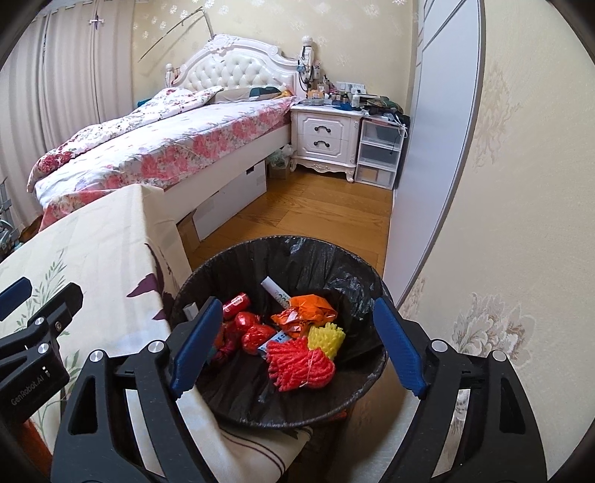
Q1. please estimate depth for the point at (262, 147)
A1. 1.41m

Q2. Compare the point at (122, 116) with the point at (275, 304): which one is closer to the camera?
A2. The point at (275, 304)

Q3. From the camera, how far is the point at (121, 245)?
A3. 0.23m

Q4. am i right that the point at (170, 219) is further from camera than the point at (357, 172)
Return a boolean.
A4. False

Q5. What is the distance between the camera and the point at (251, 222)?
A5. 1.34m

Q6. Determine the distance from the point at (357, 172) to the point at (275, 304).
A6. 1.61m

